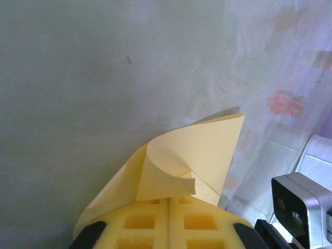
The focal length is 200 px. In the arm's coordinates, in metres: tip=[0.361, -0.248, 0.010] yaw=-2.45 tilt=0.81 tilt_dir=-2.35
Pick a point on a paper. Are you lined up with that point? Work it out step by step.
Paper: at (207, 144)
Where the gripper would land if lowered straight down: (168, 188)
Error right in the image: about 0.025 m
Error up in the image: about 0.014 m
Image right, in the arm's axes = (cos(yaw), sin(yaw)) = (cos(-2.45), sin(-2.45)) = (-0.770, -0.638)
Image up, in the arm's axes = (-sin(yaw), cos(yaw)) = (0.638, -0.770)
Move = error right * image right + error up * image up = 0.025 * (-0.770, -0.638) + 0.014 * (0.638, -0.770) = (-0.010, -0.027) m
Target = tip + move = (0.361, -0.248) + (-0.010, -0.027) = (0.351, -0.275) m
Length of the move = sqrt((-0.010)^2 + (-0.027)^2) = 0.029 m
Lined up (within 0.02 m)? 0.029 >= 0.02, so no
